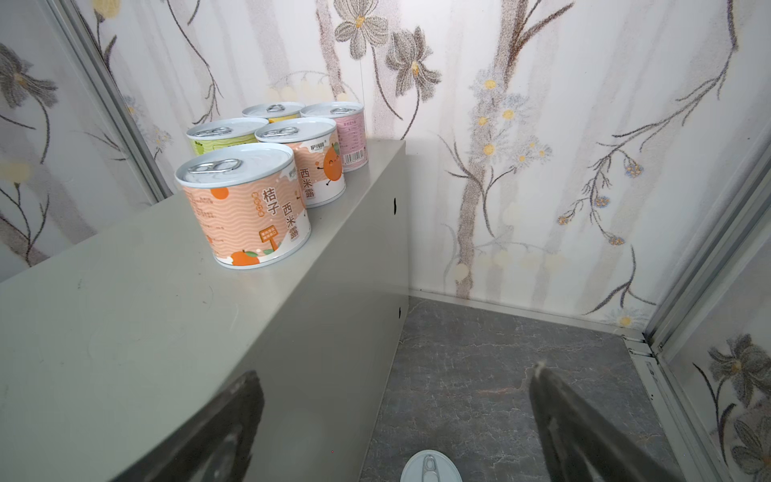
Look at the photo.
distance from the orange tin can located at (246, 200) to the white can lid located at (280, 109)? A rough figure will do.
~9 inches
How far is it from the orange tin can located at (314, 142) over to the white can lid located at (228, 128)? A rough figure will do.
Estimated: 4 inches.
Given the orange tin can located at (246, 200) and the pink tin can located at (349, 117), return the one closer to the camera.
The nearer one is the orange tin can.
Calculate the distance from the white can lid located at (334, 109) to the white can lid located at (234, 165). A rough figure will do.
That's roughly 7 inches.
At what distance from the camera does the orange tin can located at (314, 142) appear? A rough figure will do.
About 9 inches from the camera.
